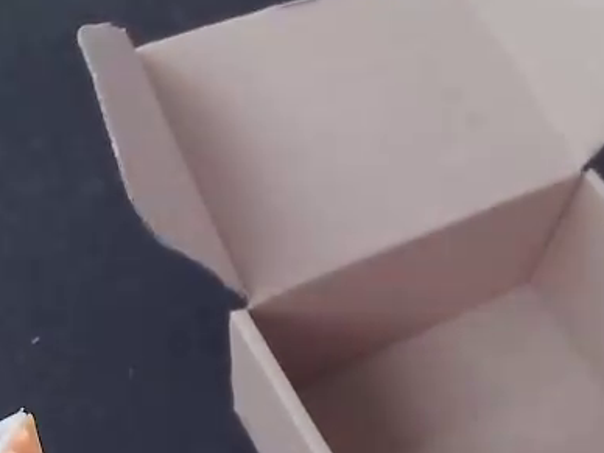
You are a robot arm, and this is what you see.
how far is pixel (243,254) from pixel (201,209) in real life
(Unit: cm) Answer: roughly 2.3 centimeters
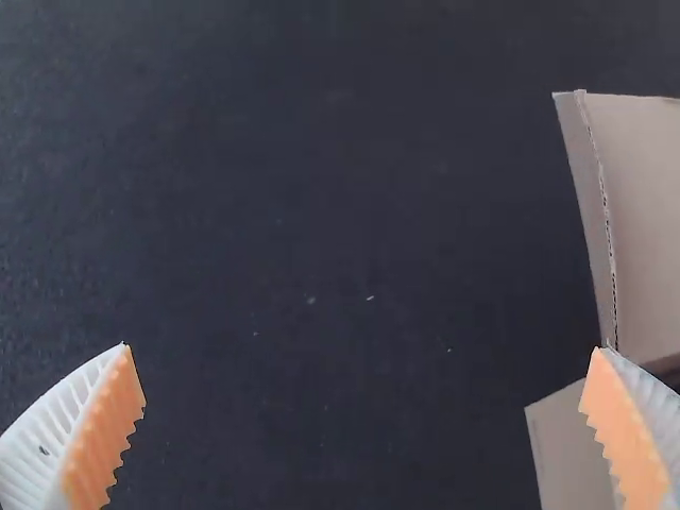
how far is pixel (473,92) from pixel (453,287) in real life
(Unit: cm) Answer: roughly 15.1 centimeters
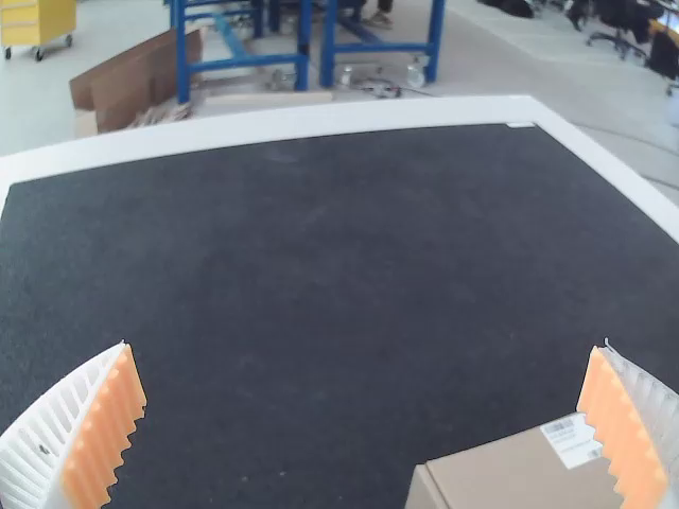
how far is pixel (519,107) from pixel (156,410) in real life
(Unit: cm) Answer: roughly 102.6 centimeters
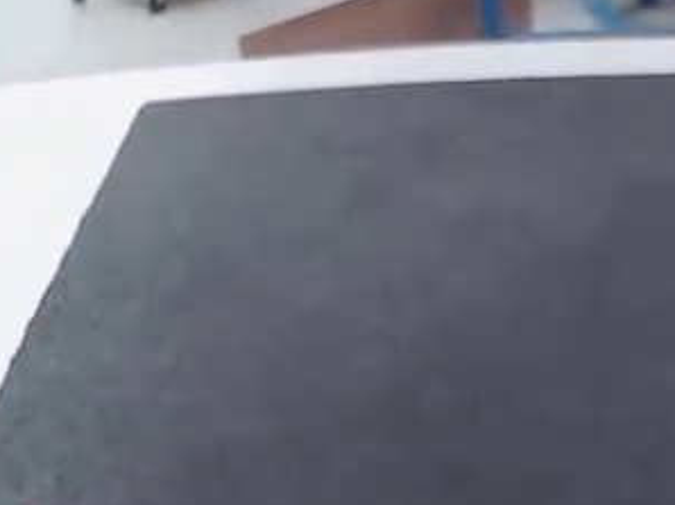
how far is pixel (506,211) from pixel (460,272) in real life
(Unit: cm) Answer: roughly 8.7 centimeters
